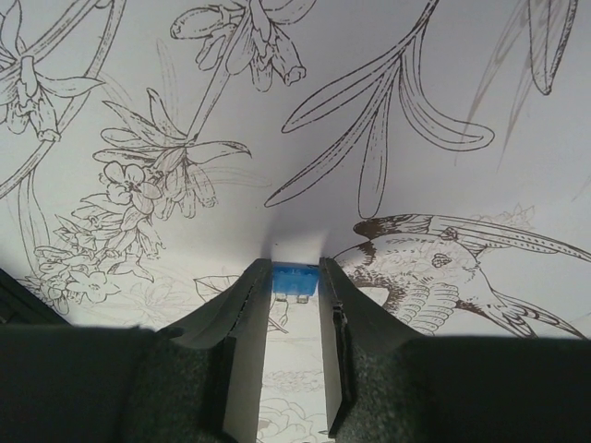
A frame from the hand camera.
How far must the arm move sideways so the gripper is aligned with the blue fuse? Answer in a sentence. With respect to the gripper tips, the lateral displacement of the blue fuse is 0.004 m right.
